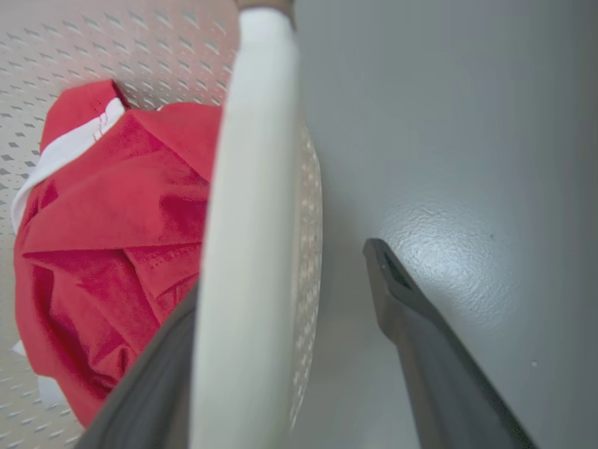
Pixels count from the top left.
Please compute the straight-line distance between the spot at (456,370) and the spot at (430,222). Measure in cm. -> 11.7
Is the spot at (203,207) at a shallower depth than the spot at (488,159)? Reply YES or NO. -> YES
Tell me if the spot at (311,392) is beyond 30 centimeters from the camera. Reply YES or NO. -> NO
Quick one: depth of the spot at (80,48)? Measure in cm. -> 14.2
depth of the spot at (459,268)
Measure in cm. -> 16.3
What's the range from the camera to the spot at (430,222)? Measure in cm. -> 16.8
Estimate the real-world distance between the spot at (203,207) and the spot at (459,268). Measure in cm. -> 13.5
